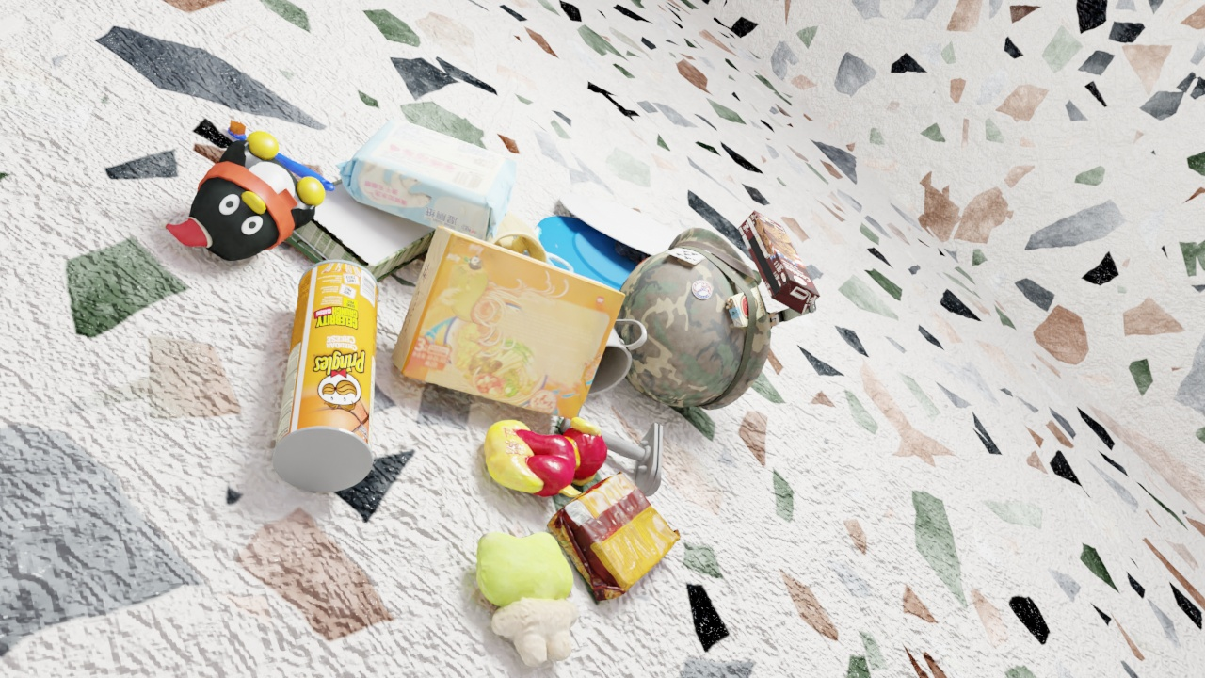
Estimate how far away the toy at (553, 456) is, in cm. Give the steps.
Edge pixels: (484, 458), (607, 453)
Actual size parallel to the image plane ≈ 12.0 cm
Size in the image = sqrt((607 - 484)^2 + (458 - 453)^2) = 123 px
Focal length ≈ 860 px
Depth = focal length * actual size / size in the image = 860 * 12.0 / 123 = 83.9 cm
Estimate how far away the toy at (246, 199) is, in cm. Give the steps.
Edge pixels: (268, 132), (195, 247)
Actual size parallel to the image plane ≈ 12.9 cm
Size in the image = sqrt((268 - 195)^2 + (247 - 132)^2) = 136 px
Depth = focal length * actual size / size in the image = 860 * 12.9 / 136 = 81.6 cm
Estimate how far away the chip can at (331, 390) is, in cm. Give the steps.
Edge pixels: (329, 261), (320, 492)
Actual size parallel to the image plane ≈ 20.0 cm
Size in the image = sqrt((329 - 320)^2 + (492 - 261)^2) = 231 px
Depth = focal length * actual size / size in the image = 860 * 20.0 / 231 = 74.5 cm
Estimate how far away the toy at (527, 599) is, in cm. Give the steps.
Edge pixels: (536, 532), (536, 667)
Actual size parallel to the image plane ≈ 11.1 cm
Size in the image = 667 - 532 = 135 px
Depth = focal length * actual size / size in the image = 860 * 11.1 / 135 = 70.7 cm
